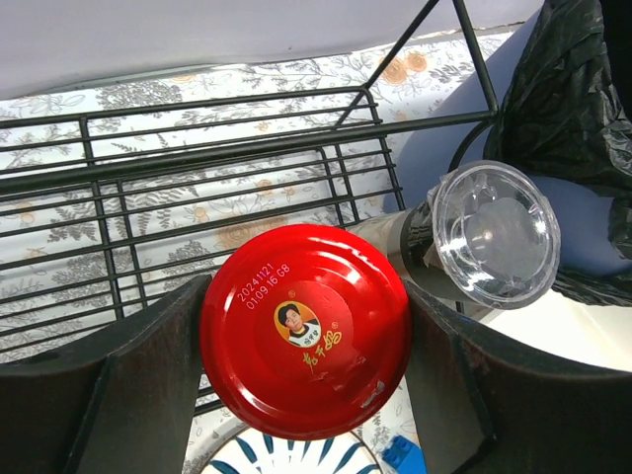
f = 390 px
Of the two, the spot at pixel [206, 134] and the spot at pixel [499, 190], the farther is the spot at pixel [206, 134].
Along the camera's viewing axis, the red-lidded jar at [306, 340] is 4.5 in out.
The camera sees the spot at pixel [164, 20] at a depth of 13.2 in.
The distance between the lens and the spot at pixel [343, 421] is 4.4 in.
